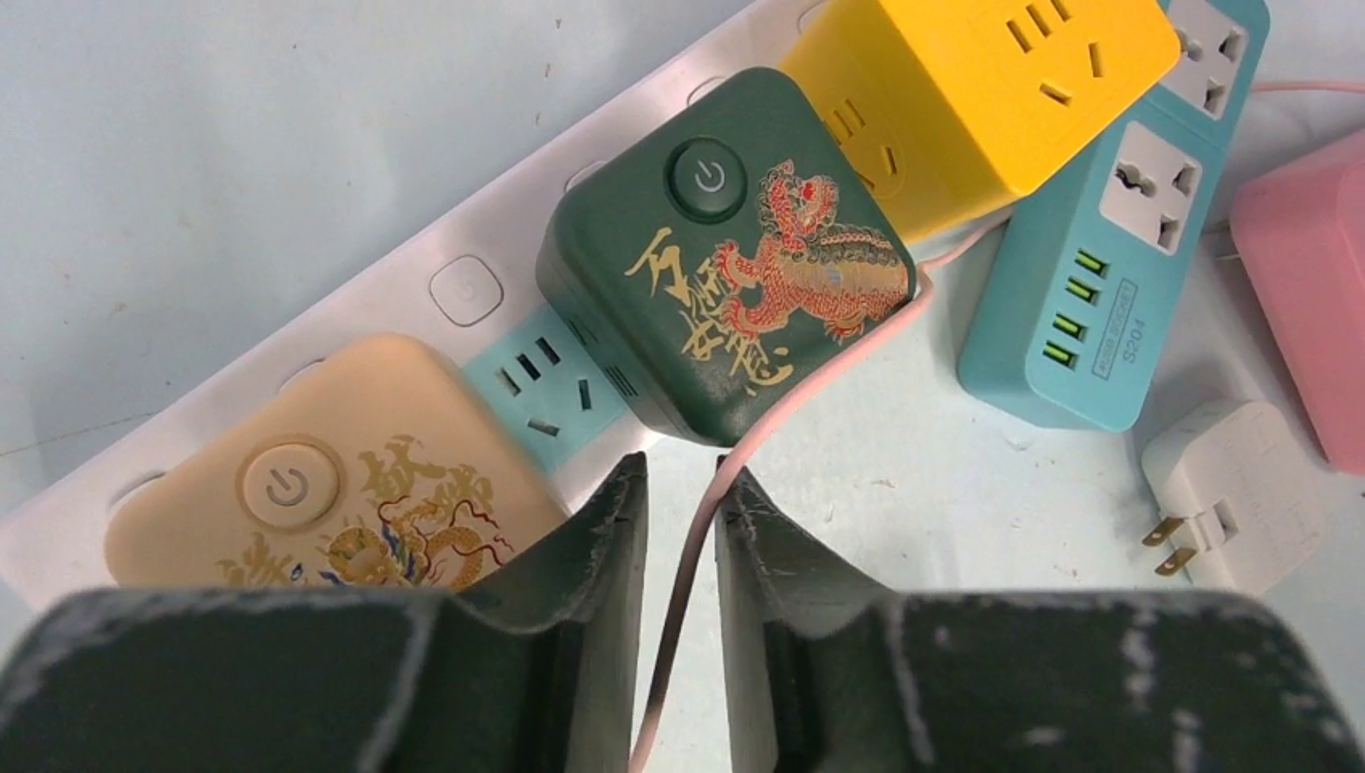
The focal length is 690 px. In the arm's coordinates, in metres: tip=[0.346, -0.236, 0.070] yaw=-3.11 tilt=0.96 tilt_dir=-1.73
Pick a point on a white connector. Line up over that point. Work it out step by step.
White connector: at (1225, 462)
Going straight down, the gripper lands at: (630, 463)
Offset right in the image ≈ 0.215 m
Offset up in the image ≈ -0.003 m
Image right, in the arm's axes = (cos(yaw), sin(yaw)) = (cos(-3.11), sin(-3.11)) = (-1.000, -0.032)
Image up, in the arm's axes = (-sin(yaw), cos(yaw)) = (0.032, -1.000)
Move = offset right * image right + offset up * image up = 0.215 * (-1.000, -0.032) + (-0.003) * (0.032, -1.000) = (-0.215, -0.004) m
Target = tip + move = (0.346, -0.236) + (-0.215, -0.004) = (0.131, -0.240) m
Length of the move = sqrt((-0.215)^2 + (-0.004)^2) = 0.215 m
Lined up already (within 0.02 m)? 0.215 >= 0.02, so no
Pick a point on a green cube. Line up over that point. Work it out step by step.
Green cube: at (723, 264)
Going straight down, the gripper lands at: (630, 463)
Offset right in the image ≈ 0.000 m
Offset up in the image ≈ 0.040 m
Image right, in the arm's axes = (cos(yaw), sin(yaw)) = (cos(-3.11), sin(-3.11)) = (-1.000, -0.032)
Image up, in the arm's axes = (-sin(yaw), cos(yaw)) = (0.032, -1.000)
Move = offset right * image right + offset up * image up = 0.000 * (-1.000, -0.032) + 0.040 * (0.032, -1.000) = (0.001, -0.040) m
Target = tip + move = (0.346, -0.236) + (0.001, -0.040) = (0.347, -0.276) m
Length of the move = sqrt(0.001^2 + (-0.040)^2) = 0.040 m
Lined up already (within 0.02 m)? 0.040 >= 0.02, so no
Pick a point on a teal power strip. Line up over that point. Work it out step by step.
Teal power strip: at (1101, 237)
Going straight down, the gripper lands at: (630, 463)
Offset right in the image ≈ 0.144 m
Offset up in the image ≈ 0.070 m
Image right, in the arm's axes = (cos(yaw), sin(yaw)) = (cos(-3.11), sin(-3.11)) = (-1.000, -0.032)
Image up, in the arm's axes = (-sin(yaw), cos(yaw)) = (0.032, -1.000)
Move = offset right * image right + offset up * image up = 0.144 * (-1.000, -0.032) + 0.070 * (0.032, -1.000) = (-0.142, -0.075) m
Target = tip + move = (0.346, -0.236) + (-0.142, -0.075) = (0.204, -0.311) m
Length of the move = sqrt((-0.142)^2 + (-0.075)^2) = 0.161 m
Lined up already (within 0.02 m)? 0.161 >= 0.02, so no
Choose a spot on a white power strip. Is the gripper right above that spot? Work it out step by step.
White power strip: at (490, 229)
Going straight down, the gripper lands at: (630, 463)
Offset right in the image ≈ -0.041 m
Offset up in the image ≈ 0.060 m
Image right, in the arm's axes = (cos(yaw), sin(yaw)) = (cos(-3.11), sin(-3.11)) = (-1.000, -0.032)
Image up, in the arm's axes = (-sin(yaw), cos(yaw)) = (0.032, -1.000)
Move = offset right * image right + offset up * image up = -0.041 * (-1.000, -0.032) + 0.060 * (0.032, -1.000) = (0.043, -0.059) m
Target = tip + move = (0.346, -0.236) + (0.043, -0.059) = (0.389, -0.295) m
Length of the move = sqrt(0.043^2 + (-0.059)^2) = 0.073 m
Lined up (within 0.02 m)? 0.073 >= 0.02, so no
